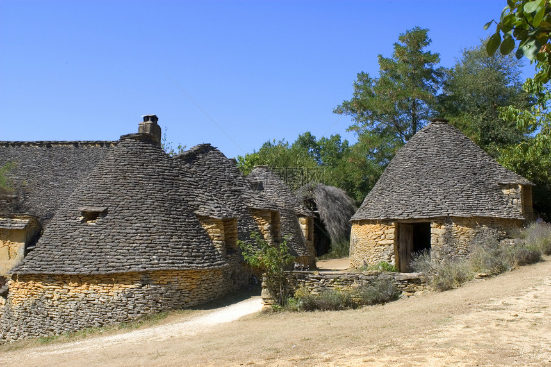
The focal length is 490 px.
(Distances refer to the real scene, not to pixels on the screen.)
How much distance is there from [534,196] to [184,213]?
16.0 m

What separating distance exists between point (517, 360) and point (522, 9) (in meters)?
4.69

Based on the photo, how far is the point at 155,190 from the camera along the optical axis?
14.4 m

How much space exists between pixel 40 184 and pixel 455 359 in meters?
17.2

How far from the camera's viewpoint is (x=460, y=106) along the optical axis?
29578 millimetres

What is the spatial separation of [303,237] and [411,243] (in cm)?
445

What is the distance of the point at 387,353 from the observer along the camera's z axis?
6.96 metres

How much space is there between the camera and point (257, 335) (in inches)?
387

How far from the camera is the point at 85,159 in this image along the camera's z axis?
68.2 ft

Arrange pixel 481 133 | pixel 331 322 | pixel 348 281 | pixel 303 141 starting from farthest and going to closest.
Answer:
pixel 303 141
pixel 481 133
pixel 348 281
pixel 331 322

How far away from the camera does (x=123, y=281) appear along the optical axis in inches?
500

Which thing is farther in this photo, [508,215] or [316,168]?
[316,168]

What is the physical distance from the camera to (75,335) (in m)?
12.3

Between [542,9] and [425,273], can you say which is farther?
[425,273]

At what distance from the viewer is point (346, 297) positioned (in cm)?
1188

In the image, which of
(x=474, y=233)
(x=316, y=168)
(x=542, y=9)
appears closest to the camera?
(x=542, y=9)

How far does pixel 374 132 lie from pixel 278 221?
14604 mm

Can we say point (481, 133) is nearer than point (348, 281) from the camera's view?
No

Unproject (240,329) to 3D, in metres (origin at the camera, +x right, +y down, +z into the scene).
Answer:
(-0.77, 3.22, 10.85)

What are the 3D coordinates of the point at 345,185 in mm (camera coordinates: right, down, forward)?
(4544, 104, 31812)

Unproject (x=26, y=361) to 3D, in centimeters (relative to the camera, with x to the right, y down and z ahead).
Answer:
(-534, 381, 1053)

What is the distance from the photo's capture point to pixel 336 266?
73.3 ft

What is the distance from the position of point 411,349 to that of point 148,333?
6729mm
